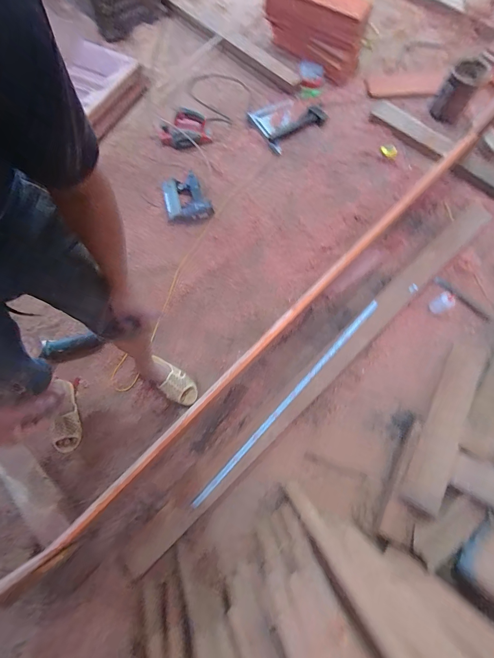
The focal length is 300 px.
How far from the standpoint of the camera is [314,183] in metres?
1.417

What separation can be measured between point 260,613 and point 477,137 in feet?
6.465

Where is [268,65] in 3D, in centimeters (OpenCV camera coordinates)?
(11.0, -137.3, 158.0)

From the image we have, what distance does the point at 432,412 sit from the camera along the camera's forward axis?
3.620 feet

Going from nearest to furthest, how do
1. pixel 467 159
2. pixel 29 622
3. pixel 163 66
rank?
pixel 29 622, pixel 467 159, pixel 163 66

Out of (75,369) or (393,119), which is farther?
(393,119)

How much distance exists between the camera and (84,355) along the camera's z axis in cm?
114.5

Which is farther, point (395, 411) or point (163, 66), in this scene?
point (163, 66)

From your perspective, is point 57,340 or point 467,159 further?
point 467,159

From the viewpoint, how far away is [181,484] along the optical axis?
3.377 ft

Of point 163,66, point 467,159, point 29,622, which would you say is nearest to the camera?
point 29,622

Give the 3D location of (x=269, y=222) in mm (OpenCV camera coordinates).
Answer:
(99, -472, 1344)

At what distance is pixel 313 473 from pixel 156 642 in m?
0.635

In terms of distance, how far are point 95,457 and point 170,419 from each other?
28.6cm

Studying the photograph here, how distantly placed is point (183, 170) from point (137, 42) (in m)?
0.986

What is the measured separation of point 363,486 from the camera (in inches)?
39.41

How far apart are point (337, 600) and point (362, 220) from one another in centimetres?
133.2

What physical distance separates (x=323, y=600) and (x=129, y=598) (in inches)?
23.40

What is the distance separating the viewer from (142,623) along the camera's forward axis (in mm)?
877

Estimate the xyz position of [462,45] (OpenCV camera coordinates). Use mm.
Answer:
(1222, -1606, 1716)

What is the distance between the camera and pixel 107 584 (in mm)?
947

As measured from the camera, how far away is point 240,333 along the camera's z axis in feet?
3.904

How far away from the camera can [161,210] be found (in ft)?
4.543
